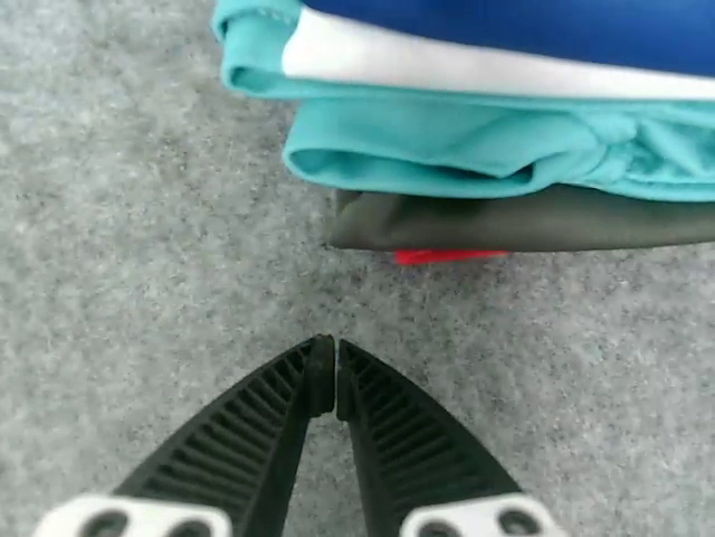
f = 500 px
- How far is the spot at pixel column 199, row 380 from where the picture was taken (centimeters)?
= 13
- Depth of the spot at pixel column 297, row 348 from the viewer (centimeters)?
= 12
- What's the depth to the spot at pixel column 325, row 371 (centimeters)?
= 12
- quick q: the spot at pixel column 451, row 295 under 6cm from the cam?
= no
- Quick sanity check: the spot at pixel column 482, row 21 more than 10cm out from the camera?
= no
